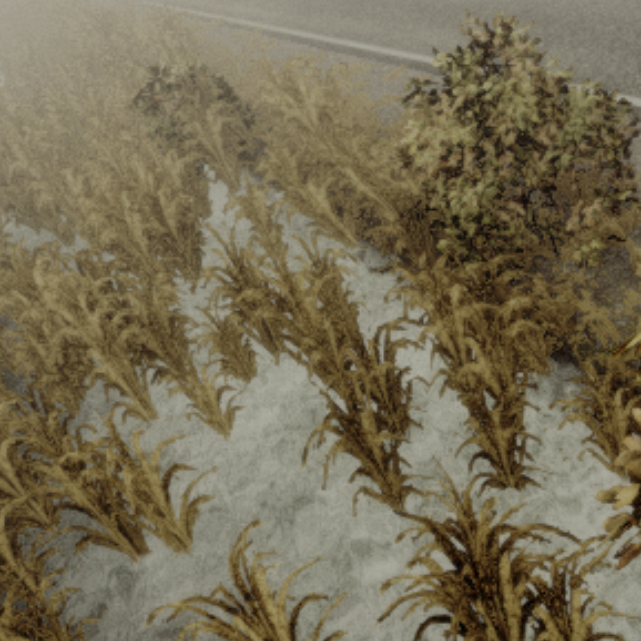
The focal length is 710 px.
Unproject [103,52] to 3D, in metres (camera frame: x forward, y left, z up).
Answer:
(18.55, 5.62, 7.09)

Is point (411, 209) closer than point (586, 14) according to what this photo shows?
Yes

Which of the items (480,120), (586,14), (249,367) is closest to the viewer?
(480,120)

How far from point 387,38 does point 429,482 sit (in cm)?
1133

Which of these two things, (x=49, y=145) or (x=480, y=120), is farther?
(x=49, y=145)

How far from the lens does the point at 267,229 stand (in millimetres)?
10010

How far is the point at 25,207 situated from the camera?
14.1 metres

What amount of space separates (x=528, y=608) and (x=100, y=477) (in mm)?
3670

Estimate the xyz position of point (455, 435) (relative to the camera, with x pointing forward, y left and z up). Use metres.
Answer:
(6.85, -1.32, -1.07)

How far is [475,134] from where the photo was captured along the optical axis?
6703mm

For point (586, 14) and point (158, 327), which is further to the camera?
point (586, 14)

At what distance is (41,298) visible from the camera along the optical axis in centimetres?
905

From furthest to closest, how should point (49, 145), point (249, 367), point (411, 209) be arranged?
point (49, 145)
point (249, 367)
point (411, 209)

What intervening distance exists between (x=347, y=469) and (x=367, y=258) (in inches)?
133

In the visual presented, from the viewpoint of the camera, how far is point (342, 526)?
6.60 meters

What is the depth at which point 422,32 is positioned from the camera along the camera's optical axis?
564 inches

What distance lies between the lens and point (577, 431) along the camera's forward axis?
632 cm

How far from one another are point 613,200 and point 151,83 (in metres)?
8.83

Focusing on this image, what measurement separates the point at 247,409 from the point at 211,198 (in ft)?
19.0

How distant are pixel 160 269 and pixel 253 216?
1517mm

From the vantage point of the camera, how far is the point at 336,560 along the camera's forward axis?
251 inches

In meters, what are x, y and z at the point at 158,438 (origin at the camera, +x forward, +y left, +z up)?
(8.44, 1.77, -1.27)

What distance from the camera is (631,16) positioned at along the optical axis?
36.1 feet
